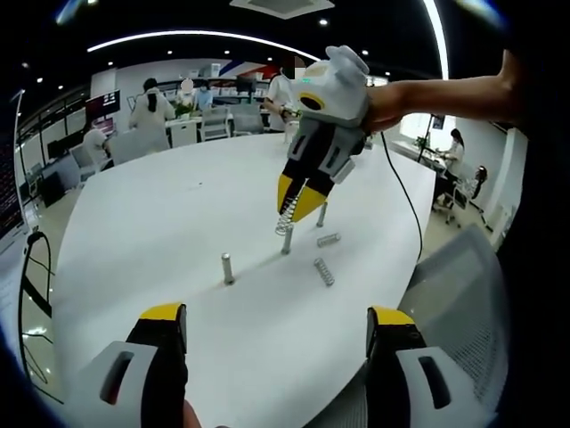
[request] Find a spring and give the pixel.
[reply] 285,214
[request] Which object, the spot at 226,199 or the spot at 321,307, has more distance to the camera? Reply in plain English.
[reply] Looking at the spot at 226,199 and the spot at 321,307, the one further back is the spot at 226,199.
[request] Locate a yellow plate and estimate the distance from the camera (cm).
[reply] I'd need a view that shows the yellow plate, and this one doesn't.
